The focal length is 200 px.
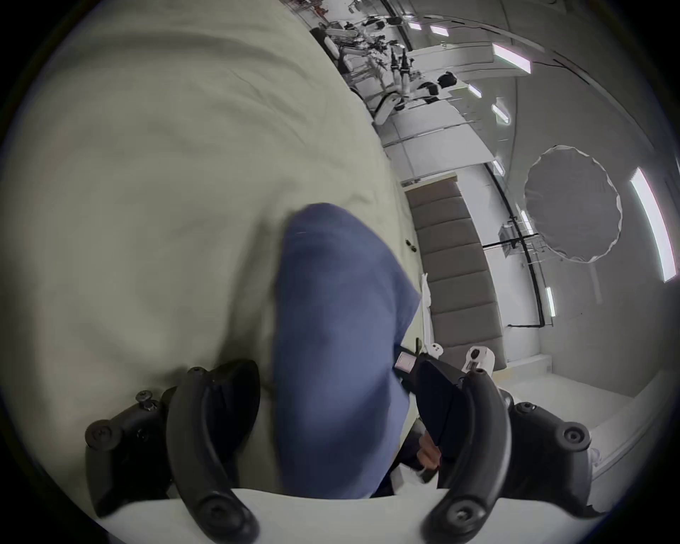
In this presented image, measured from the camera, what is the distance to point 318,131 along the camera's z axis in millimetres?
201

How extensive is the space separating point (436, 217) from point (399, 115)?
351.2cm

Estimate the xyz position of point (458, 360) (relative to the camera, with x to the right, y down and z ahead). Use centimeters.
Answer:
(53.5, 39.7, 75.3)

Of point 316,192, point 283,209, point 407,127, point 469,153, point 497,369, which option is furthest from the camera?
point 407,127

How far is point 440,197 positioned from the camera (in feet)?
3.474

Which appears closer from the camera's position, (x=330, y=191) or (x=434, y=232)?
(x=330, y=191)

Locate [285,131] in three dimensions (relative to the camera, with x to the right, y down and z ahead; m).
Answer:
(-0.046, -0.121, 0.140)

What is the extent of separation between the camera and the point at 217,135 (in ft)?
0.267

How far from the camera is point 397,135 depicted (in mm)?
2926

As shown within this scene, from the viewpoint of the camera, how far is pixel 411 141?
9.017 feet

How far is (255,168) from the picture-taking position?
4.24 inches

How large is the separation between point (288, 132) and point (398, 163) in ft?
10.420

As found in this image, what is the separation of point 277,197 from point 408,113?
4416 millimetres

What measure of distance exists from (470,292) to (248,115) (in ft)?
3.335

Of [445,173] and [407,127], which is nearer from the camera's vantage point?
[445,173]

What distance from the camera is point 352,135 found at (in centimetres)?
35.0

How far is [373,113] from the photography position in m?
2.000

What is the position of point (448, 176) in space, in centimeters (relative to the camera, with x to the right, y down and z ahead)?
(69.3, -62.0, 108.0)

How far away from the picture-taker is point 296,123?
0.519ft

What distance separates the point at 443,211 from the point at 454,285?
1.425 ft

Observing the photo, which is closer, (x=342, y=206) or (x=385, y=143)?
(x=342, y=206)

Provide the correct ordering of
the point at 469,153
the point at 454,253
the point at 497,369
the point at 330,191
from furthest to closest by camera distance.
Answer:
1. the point at 469,153
2. the point at 454,253
3. the point at 497,369
4. the point at 330,191

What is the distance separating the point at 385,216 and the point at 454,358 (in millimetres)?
749
